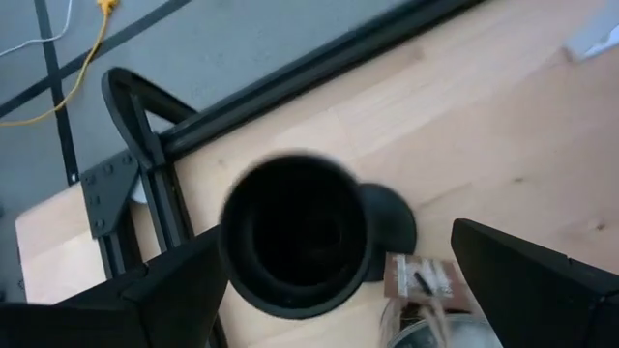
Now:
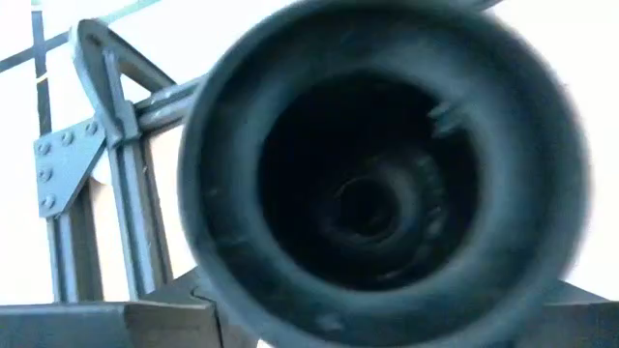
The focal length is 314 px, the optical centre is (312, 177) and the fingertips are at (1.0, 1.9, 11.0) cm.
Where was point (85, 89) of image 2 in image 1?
[118, 128]
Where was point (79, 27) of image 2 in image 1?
[109, 76]
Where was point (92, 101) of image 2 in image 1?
[124, 137]
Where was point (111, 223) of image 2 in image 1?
[151, 235]
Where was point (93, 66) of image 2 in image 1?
[123, 108]
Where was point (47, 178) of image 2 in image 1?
[96, 204]
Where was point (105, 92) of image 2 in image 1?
[135, 129]
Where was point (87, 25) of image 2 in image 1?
[116, 73]
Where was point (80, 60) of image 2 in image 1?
[113, 105]
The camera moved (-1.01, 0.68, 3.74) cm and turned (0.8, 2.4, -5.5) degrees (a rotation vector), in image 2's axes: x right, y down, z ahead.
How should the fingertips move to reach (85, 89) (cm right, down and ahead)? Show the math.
Match in image 1: (118, 128)
Lens distortion: small
Corrected for the turn = (118, 128) rotated by (-0.8, -2.4, 5.5) degrees = (105, 112)
Parallax in y = 112 - 89 = 23 px
Pixels from centre = 112 - 177 = -65 px
Depth = (focal length * move down - pixels from centre * move ahead) / parallax = (314 * 0.68 - (-65) * 3.74) / 23 = (213.52 - (-243.1)) / 23 = 456.62 / 23 = 19.9 cm
Right of the camera ≈ -14.5 cm
Down from the camera ≈ -5.7 cm
Offset = (right, down, depth) - fingertips = (-14.5, -5.7, 19.9) - (1.0, 1.9, 11.0) = (-15.5, -7.6, 8.9) cm
Between the fingers? no
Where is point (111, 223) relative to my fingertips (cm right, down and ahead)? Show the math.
Match in image 1: (151, 235)
Lens distortion: small, but the parallax is too slight for a reliable depth
Depth by eye ≈ 21.2 cm
Right of the camera = (x - centre x) * depth / focal length = (111 - 312) * 21.2 / 314 = -13.6 cm
Down from the camera = (y - centre y) * depth / focal length = (223 - 177) * 21.2 / 314 = 3.1 cm
Offset = (right, down, depth) - fingertips = (-13.6, 3.1, 21.2) - (1.0, 1.9, 11.0) = (-14.6, 1.2, 10.2) cm
Between the fingers? no
